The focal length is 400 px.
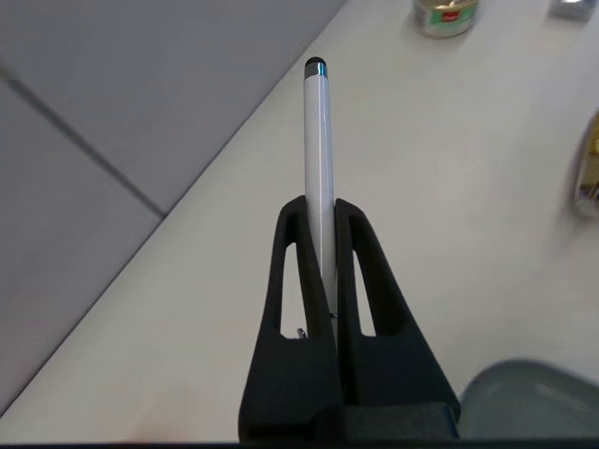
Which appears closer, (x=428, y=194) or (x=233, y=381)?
(x=233, y=381)

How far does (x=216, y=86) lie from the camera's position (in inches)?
13.40

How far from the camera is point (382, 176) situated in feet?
1.152

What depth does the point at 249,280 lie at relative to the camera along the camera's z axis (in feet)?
1.091

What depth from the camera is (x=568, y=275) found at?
294 mm

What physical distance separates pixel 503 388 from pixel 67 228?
31.9 cm

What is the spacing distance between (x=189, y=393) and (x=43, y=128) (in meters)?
0.209

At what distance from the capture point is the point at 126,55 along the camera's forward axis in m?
0.256

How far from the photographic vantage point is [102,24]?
0.233 m

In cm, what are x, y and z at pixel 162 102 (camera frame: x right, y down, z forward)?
(-10.3, -9.1, 30.0)

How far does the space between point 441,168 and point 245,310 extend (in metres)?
0.203

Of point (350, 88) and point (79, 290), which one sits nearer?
point (79, 290)

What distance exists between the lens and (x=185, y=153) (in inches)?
13.70

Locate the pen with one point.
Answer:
(320, 155)

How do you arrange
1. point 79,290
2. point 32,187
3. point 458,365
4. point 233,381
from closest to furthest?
point 32,187, point 458,365, point 233,381, point 79,290

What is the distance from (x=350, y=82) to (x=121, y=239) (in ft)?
0.851

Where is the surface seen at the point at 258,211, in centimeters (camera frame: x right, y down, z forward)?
(-3.6, -1.1, 35.7)

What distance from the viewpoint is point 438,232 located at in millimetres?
323
